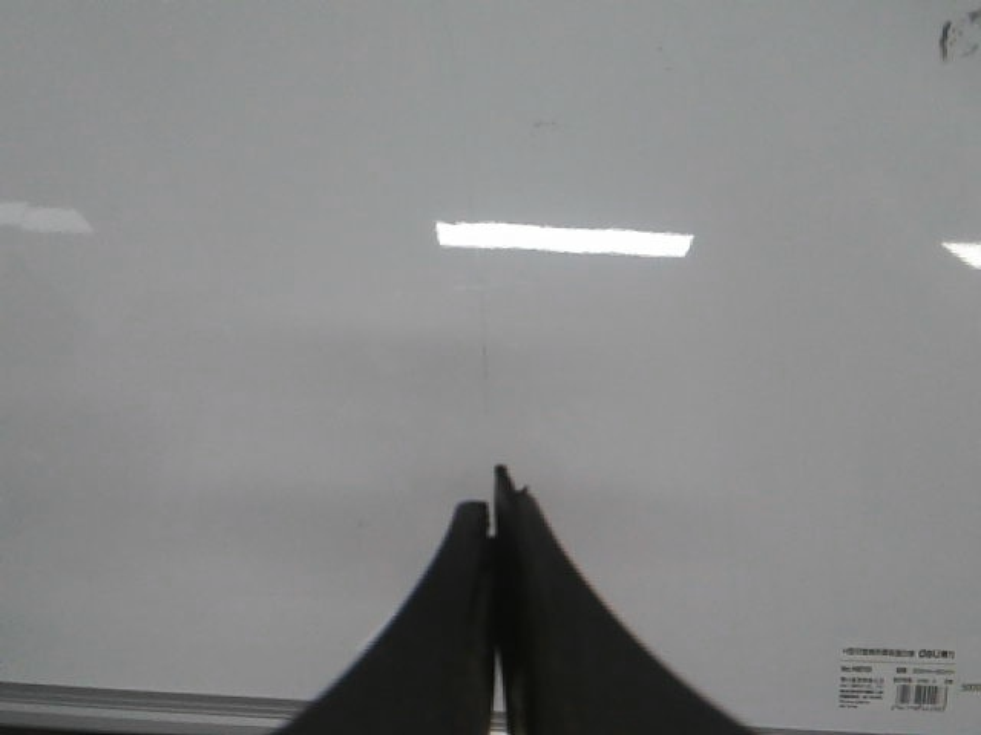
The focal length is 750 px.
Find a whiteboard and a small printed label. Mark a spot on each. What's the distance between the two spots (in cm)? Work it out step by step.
Whiteboard: pixel (232, 385), depth ~ 31.9 cm
Small printed label: pixel (903, 674), depth ~ 32.6 cm
Difference in the image plane ~ 31.2 cm
Depth difference = 32.6 - 31.9 = 0.7 cm
Straight-line distance = sqrt(difference in the image plane**2 + depth difference**2) = sqrt(31.2**2 + 0.7**2) = 31.2 cm
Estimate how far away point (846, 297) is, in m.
0.305
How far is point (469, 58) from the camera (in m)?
0.301
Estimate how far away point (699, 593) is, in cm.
32.3
